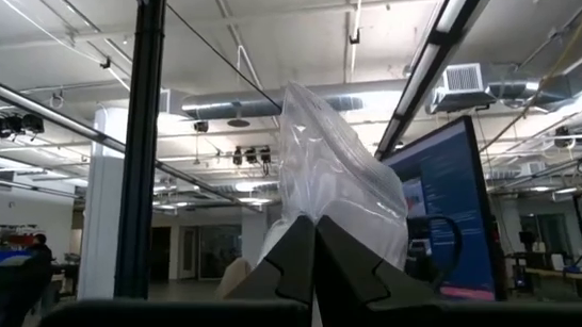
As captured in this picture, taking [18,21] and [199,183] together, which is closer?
[18,21]

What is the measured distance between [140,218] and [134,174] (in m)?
0.065

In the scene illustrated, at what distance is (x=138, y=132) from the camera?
50.4cm

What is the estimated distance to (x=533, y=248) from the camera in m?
5.065

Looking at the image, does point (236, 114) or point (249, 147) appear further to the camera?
point (249, 147)

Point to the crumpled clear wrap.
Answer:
(311, 208)

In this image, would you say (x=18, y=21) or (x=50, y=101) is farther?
(x=50, y=101)

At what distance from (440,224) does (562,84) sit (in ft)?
13.116

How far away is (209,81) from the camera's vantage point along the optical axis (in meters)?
3.781

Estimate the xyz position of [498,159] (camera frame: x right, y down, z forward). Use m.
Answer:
(3.084, -0.062, 5.229)

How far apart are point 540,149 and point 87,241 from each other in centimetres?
610.3

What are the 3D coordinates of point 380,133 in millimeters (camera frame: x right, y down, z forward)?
(1190, -398, 4696)

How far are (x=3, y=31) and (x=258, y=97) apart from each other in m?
2.318

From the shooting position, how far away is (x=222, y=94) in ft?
12.160

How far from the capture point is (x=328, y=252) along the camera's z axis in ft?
0.264

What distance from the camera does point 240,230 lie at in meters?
5.219

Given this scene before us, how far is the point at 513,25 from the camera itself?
3.129 metres

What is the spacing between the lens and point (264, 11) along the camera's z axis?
2917 millimetres
